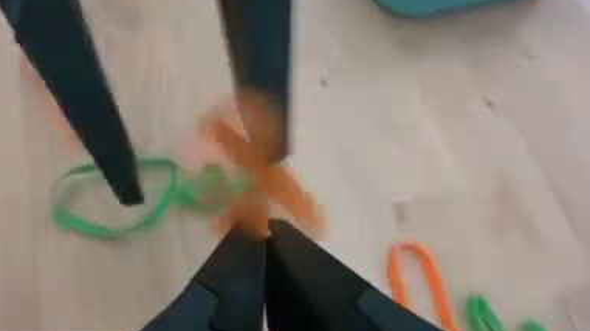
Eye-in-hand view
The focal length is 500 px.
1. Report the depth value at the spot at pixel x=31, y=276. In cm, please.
23.2 cm
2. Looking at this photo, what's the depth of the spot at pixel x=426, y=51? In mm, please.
336 mm
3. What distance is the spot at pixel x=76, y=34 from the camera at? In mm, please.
83 mm
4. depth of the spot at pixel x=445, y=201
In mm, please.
290 mm
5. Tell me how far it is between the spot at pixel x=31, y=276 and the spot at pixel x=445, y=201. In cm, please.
22.0 cm
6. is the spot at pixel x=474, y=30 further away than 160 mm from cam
yes
